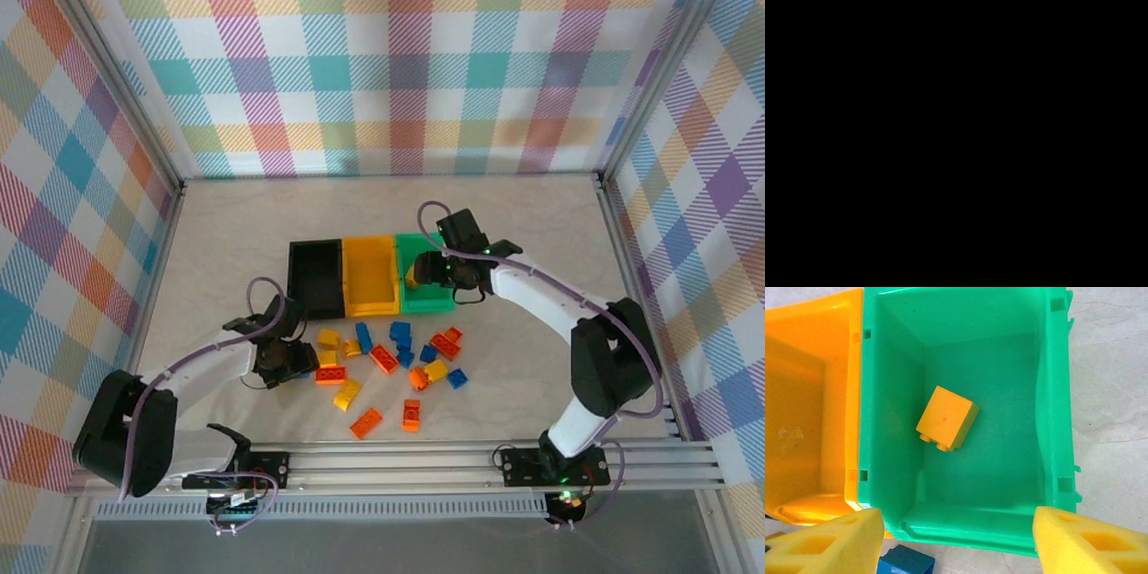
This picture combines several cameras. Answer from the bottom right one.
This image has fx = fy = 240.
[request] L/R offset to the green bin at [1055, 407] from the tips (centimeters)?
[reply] Roughly 4.8 cm to the right for the green bin at [1055, 407].
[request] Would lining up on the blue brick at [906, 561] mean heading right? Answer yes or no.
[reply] No.
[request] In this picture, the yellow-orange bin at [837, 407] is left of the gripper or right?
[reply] Left, I think.
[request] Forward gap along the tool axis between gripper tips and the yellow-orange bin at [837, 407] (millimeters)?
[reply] Something like 164 mm.
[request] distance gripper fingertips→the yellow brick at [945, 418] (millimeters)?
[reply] I'd put it at 94 mm.
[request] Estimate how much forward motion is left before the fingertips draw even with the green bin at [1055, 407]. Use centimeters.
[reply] Around 4.0 cm forward.
